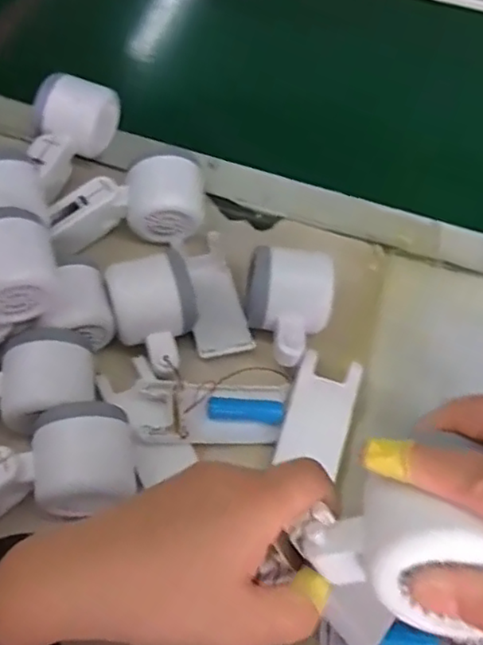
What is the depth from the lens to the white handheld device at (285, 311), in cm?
43.0
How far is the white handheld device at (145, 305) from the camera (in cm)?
41.8
